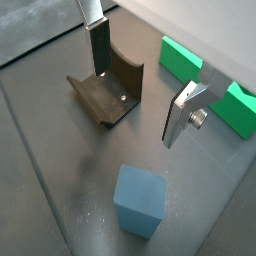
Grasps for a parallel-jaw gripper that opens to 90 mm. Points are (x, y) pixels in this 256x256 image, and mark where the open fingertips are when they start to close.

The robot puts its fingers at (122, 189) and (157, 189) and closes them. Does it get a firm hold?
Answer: No

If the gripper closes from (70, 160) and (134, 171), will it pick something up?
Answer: No

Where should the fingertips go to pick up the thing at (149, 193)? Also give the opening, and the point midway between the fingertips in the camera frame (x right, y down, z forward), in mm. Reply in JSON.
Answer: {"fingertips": [[118, 161], [162, 253]], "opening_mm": 89, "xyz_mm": [15, 64, 180]}

